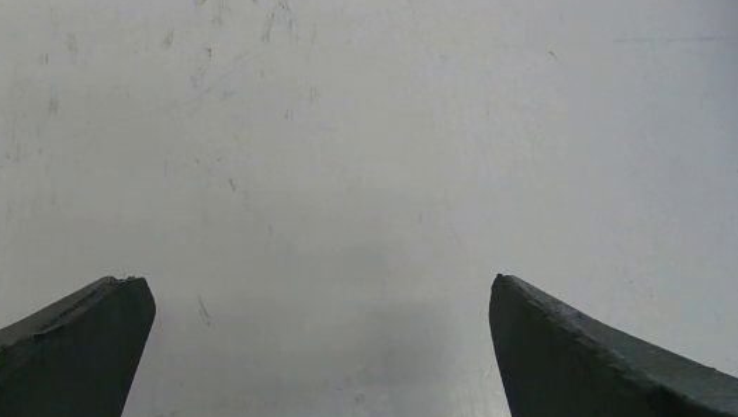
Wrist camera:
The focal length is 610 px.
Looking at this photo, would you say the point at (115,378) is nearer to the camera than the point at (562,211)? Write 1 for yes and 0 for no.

1

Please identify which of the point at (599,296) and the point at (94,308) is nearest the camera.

point at (94,308)

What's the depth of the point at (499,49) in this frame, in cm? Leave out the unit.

23.4

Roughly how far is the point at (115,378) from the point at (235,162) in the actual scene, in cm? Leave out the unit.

10.0

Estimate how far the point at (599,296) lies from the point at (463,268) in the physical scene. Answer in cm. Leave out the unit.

4.6

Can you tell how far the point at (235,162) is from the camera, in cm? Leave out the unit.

21.3

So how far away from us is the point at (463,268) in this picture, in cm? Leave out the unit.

20.4

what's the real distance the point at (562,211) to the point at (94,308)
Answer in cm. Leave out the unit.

15.6

